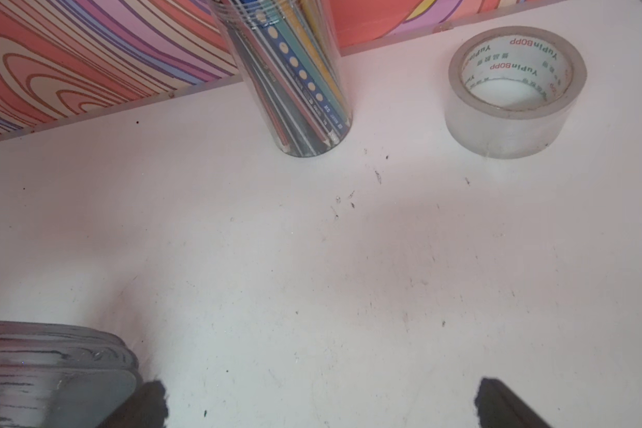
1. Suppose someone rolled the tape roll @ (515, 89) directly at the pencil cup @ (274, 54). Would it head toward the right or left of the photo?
Left.
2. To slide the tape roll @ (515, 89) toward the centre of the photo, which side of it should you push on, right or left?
Right.
